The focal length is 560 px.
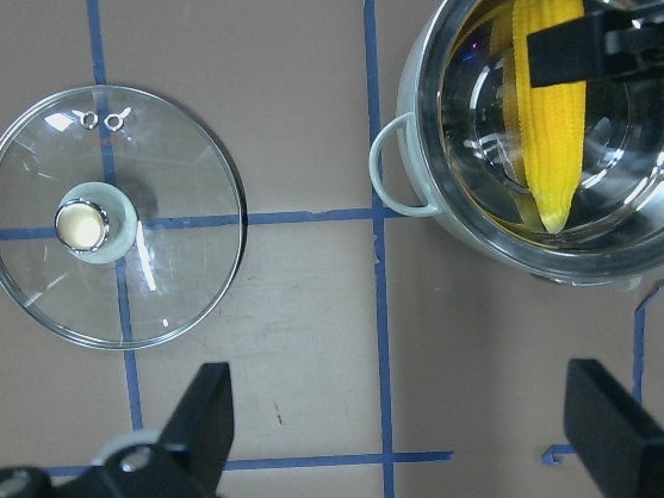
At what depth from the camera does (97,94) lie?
0.50 metres

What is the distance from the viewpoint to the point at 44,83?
500 mm

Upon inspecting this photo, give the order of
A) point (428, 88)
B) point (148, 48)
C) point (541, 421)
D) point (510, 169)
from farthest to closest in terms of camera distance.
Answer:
point (541, 421) > point (148, 48) > point (510, 169) > point (428, 88)

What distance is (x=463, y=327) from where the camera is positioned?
1.684 ft

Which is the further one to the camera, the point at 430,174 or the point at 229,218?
the point at 229,218

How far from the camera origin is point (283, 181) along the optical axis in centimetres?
50.2

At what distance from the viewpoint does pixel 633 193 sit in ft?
1.38

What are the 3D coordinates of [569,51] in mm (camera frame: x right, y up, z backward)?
(115, 96, -263)

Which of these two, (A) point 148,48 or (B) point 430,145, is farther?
(A) point 148,48

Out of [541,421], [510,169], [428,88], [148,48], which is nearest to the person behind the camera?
[428,88]

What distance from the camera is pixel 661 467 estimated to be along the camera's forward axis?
0.319ft

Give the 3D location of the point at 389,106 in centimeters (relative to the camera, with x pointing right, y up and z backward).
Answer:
(5.0, 12.6, -48.8)

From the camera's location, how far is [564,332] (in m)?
0.51

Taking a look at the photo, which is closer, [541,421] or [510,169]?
[510,169]

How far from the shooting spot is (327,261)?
1.676 feet

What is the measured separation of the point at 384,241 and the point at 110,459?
1.367 feet

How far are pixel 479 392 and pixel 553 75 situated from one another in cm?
33.3

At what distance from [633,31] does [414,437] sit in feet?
1.33

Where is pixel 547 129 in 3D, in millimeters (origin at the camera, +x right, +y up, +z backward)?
(156, 87, -396)

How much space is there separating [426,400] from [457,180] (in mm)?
247

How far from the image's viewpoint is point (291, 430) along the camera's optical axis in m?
0.54

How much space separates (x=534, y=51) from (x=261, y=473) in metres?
0.45

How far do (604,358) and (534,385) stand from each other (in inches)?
2.76
